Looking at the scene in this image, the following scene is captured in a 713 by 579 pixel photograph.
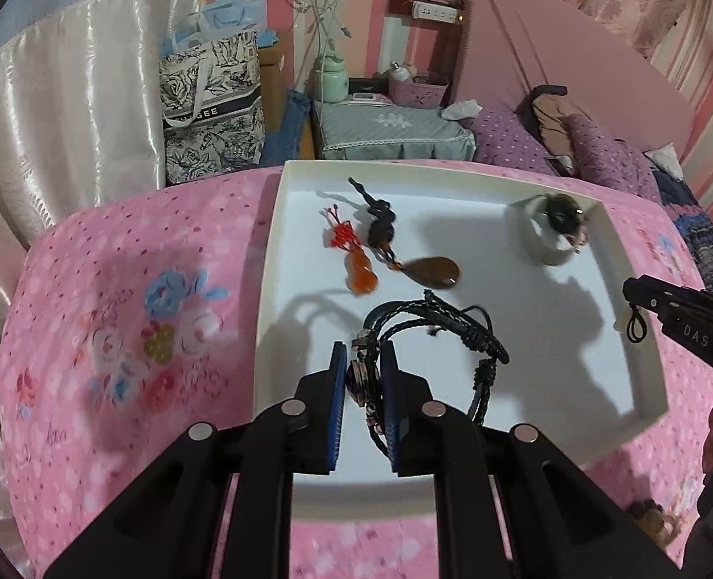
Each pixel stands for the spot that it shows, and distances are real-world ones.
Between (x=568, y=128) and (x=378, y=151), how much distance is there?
70.1 cm

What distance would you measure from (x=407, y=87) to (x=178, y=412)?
3.358 feet

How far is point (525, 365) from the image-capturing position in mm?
191

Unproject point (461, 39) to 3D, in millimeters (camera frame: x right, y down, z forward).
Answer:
(329, -782, 660)

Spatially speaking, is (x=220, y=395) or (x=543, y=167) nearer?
(x=220, y=395)

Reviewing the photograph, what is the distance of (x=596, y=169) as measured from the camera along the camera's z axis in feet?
2.10

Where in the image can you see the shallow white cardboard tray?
[648, 357]

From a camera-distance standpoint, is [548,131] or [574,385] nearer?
[574,385]

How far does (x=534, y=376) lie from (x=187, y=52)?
2.352ft

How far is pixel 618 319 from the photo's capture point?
0.21 meters

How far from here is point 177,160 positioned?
570 mm

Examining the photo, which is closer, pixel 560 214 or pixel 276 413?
pixel 276 413

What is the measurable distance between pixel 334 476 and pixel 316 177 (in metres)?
0.21

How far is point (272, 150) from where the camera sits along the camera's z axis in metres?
0.69

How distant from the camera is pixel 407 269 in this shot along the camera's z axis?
0.21 metres

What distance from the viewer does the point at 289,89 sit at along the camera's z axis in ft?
2.84

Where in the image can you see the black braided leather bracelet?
(436, 325)

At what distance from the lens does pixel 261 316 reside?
160 mm

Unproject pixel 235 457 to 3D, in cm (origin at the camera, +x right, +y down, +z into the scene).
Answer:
(-3.1, 4.3, 6.4)
